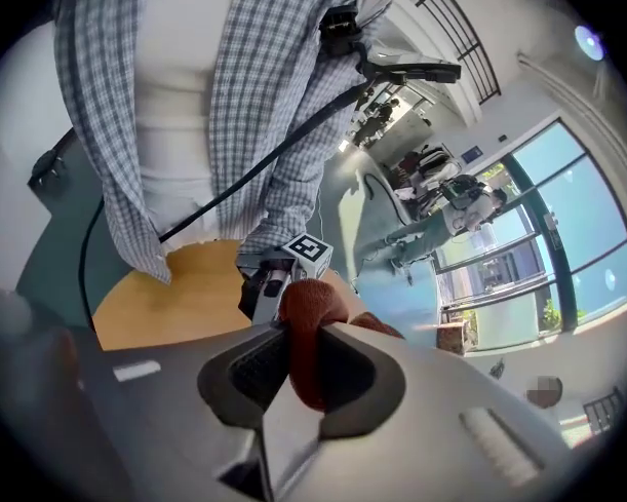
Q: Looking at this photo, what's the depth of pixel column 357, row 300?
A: 59 cm
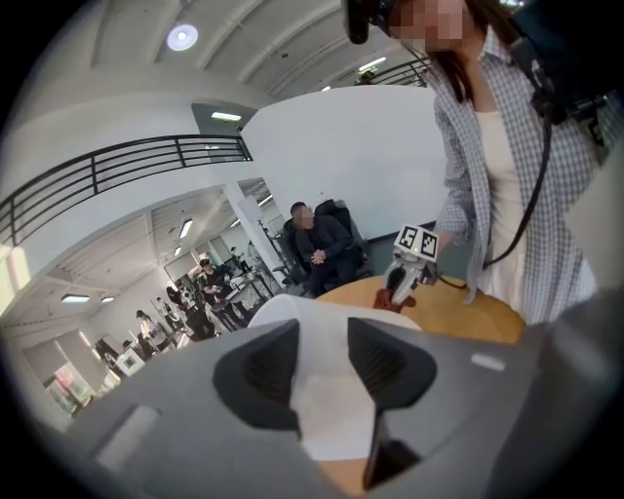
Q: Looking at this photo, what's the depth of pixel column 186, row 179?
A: 166 cm
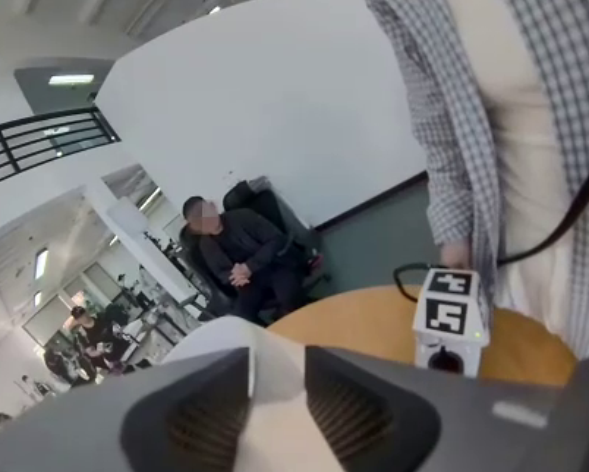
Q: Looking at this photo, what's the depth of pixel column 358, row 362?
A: 8 cm
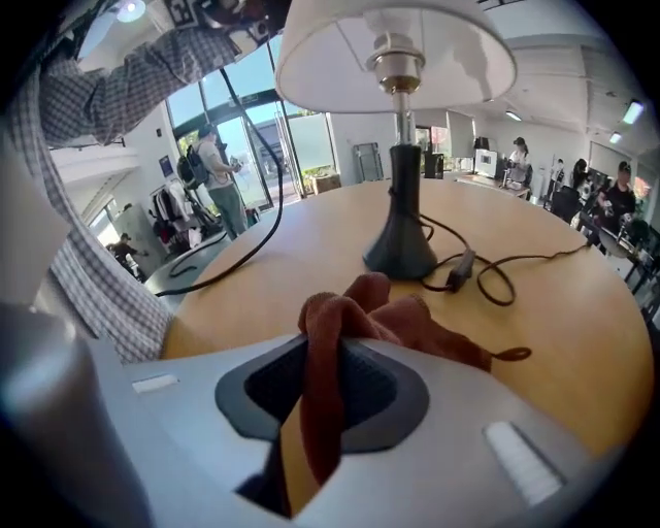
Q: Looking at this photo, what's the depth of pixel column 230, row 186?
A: 159 cm
